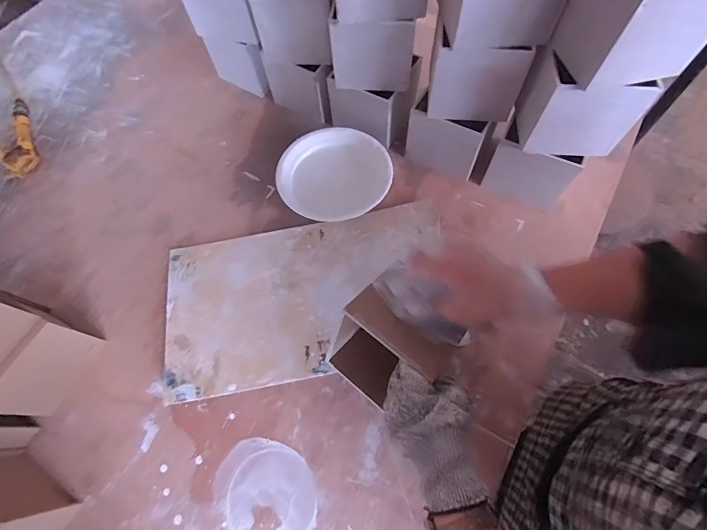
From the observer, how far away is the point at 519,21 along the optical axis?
40.7 centimetres

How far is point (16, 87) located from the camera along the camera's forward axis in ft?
2.41

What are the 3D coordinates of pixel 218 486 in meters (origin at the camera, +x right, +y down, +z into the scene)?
(-0.162, 0.265, 0.462)

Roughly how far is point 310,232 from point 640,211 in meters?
1.34

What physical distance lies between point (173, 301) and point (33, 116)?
0.51 meters

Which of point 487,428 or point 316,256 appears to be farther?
point 316,256

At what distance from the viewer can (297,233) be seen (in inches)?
23.36

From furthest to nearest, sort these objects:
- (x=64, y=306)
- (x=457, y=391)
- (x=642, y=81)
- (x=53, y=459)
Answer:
(x=64, y=306) > (x=53, y=459) > (x=642, y=81) > (x=457, y=391)

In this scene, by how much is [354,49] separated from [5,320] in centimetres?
51.9

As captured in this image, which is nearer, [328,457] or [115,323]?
[328,457]

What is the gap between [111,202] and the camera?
0.61 meters

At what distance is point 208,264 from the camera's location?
566mm

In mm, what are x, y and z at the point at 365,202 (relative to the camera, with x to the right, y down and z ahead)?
(17, -95, 569)

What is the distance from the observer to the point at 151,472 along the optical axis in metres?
0.47

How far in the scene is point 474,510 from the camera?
31.1cm

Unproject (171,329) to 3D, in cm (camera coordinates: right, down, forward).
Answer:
(-25.1, 8.8, 52.3)

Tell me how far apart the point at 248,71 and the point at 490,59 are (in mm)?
436

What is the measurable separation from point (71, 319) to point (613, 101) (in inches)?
29.63

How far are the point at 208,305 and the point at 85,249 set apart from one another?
0.792 feet

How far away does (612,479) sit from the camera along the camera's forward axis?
0.26 meters

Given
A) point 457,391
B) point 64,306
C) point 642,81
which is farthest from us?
point 64,306

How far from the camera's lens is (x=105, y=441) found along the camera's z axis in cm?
48.6

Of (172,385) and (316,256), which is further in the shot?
(316,256)
